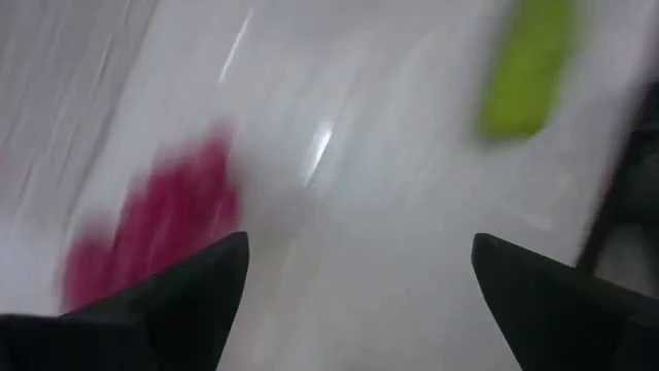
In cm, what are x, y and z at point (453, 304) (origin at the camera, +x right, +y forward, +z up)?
(8.8, 24.2, -8.4)

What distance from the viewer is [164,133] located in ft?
0.65

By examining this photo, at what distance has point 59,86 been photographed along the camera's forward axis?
184mm

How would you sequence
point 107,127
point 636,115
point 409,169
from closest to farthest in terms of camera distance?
point 107,127
point 409,169
point 636,115

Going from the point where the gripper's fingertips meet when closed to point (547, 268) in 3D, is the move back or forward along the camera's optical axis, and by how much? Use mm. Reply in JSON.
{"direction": "back", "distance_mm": 31}

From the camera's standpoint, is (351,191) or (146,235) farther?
(351,191)

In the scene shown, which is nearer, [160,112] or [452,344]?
[160,112]

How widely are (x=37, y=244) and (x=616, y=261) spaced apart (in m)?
0.41

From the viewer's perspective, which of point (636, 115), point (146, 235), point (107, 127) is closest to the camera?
point (146, 235)

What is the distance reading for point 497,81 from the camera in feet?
0.70

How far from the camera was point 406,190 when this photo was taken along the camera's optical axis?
9.11 inches

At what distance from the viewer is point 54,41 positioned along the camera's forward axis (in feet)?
0.60

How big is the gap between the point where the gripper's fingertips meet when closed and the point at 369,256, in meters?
0.12

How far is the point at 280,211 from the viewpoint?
0.21 m

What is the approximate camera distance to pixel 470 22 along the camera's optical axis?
0.783ft

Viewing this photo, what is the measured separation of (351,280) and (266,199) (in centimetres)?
7.9

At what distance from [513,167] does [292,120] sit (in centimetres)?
16.7

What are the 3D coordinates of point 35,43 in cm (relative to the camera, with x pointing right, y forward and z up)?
(-16.3, 18.2, 8.0)

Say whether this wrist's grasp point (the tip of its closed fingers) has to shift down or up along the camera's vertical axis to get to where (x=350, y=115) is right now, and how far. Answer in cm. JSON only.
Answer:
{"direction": "up", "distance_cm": 6.7}

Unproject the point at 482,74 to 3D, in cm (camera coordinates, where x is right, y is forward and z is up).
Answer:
(10.9, 24.2, 8.3)

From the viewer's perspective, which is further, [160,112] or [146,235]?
[160,112]

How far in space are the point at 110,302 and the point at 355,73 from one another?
0.642ft

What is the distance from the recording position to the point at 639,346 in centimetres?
5.5

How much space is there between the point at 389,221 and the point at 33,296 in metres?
0.21

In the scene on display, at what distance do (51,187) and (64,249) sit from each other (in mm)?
36

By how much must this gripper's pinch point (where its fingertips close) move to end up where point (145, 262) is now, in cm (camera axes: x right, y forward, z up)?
(-10.2, 5.3, -1.7)

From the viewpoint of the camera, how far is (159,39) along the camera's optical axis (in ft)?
0.64
